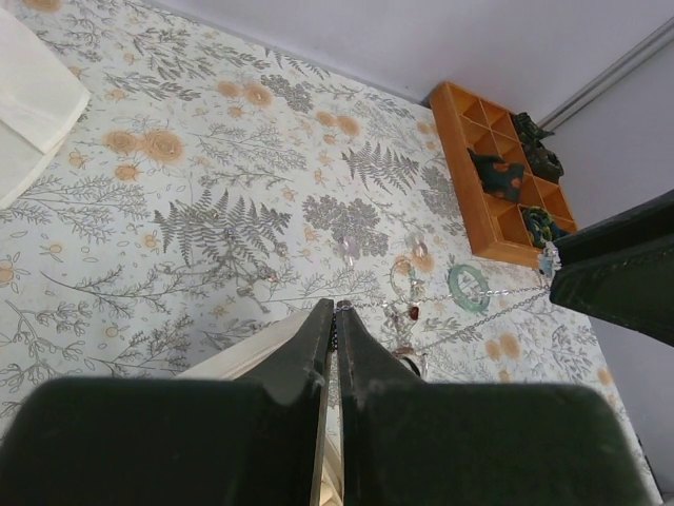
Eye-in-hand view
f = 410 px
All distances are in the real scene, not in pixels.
Input: So how far is point (594, 81) from point (68, 306)?
Output: Around 97.7 cm.
Input: I want to know how far point (385, 362) is from point (579, 339).
Output: Around 73.8 cm.
Input: What distance is point (385, 362) from the camera at?
Output: Around 9.0 cm.
Input: I'm trying to tell which is farther from the camera, point (68, 306) or point (552, 269).
Output: Point (68, 306).
